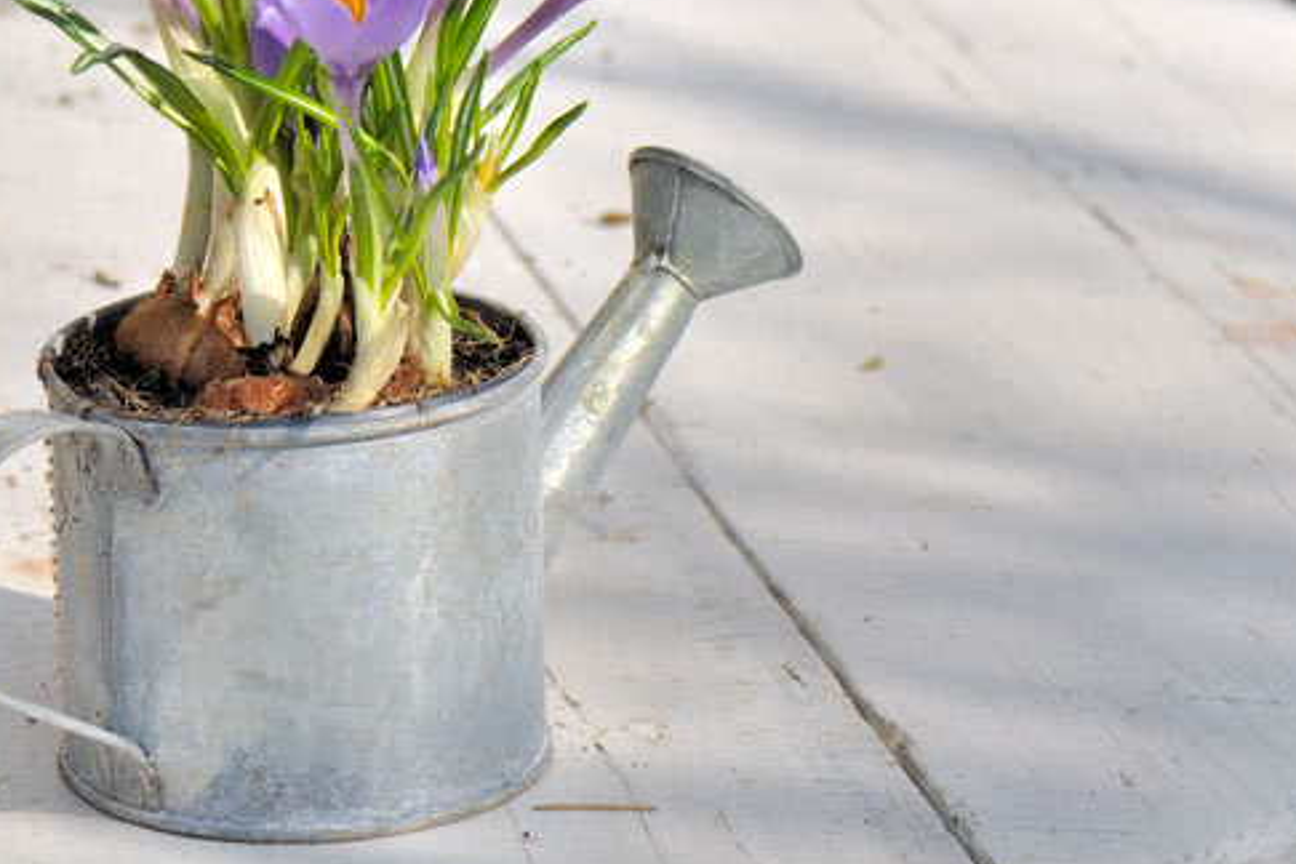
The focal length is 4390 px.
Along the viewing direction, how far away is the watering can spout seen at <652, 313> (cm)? Depth: 81.6 centimetres.
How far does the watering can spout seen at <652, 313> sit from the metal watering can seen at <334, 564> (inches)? Looks like 4.0 inches.
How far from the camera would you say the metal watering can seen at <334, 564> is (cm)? That's 73.8 centimetres.
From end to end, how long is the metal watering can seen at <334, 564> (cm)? It's 15.2 centimetres long.
